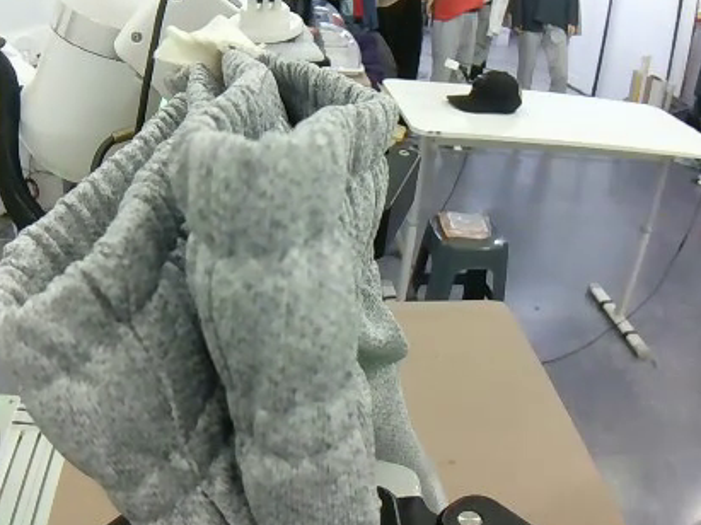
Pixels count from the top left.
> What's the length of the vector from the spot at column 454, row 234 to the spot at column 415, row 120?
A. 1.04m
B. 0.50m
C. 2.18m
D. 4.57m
B
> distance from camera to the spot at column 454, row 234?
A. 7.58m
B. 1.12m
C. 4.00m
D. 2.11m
D
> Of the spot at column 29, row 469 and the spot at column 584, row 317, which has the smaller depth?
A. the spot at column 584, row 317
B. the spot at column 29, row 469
B
